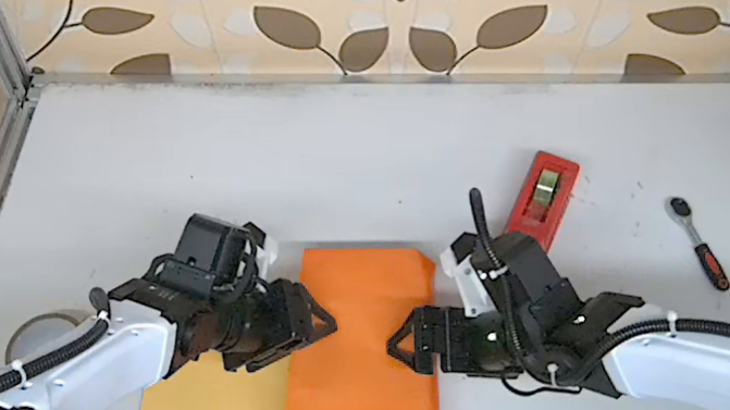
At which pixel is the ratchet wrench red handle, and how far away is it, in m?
(678, 207), 1.063 m
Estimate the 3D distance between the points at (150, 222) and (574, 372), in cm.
39.0
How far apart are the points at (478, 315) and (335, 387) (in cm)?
17.1
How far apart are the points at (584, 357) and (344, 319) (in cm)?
30.9
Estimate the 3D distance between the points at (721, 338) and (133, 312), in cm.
44.1
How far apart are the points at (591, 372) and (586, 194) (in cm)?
48.9
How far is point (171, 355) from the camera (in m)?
0.64
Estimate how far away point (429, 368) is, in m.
0.80
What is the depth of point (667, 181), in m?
1.11
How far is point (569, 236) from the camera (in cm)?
105.4
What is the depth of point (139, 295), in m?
0.67
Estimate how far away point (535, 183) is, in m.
1.01
